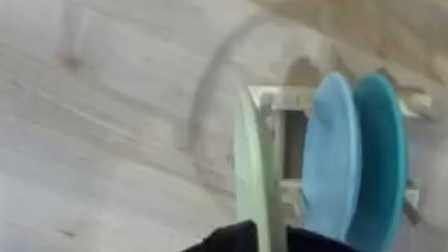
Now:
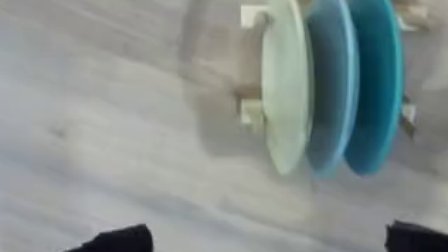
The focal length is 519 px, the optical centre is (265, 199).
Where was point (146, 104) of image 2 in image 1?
[155, 206]
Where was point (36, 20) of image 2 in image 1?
[53, 128]
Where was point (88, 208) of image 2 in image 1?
out of view
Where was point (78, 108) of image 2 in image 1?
[89, 210]
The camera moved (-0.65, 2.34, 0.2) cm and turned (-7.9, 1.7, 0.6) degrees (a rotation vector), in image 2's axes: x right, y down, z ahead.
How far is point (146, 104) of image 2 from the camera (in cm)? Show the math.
Same point in image 1: (155, 206)
Lens distortion: small
Corrected for the turn = (155, 206) rotated by (7.9, -1.7, -0.6) degrees = (138, 135)
Shift in y = 135 - 104 = 31 px
Pixels from centre = 135 - 199 = -64 px
Depth = (focal length · move down - pixels from centre · move ahead) / shift = (519 · 2.34 - (-64) · 0.2) / 31 = (1214.46 - (-12.8)) / 31 = 1227.26 / 31 = 39.6 cm
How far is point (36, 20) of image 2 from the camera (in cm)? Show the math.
Same point in image 1: (53, 128)
Lens distortion: small
Corrected for the turn = (53, 128) rotated by (7.9, -1.7, -0.6) degrees = (27, 54)
Shift in y = 54 - 20 = 34 px
Pixels from centre = 54 - 199 = -145 px
Depth = (focal length · move down - pixels from centre · move ahead) / shift = (519 · 2.34 - (-145) · 0.2) / 34 = (1214.46 - (-29)) / 34 = 1243.46 / 34 = 36.6 cm
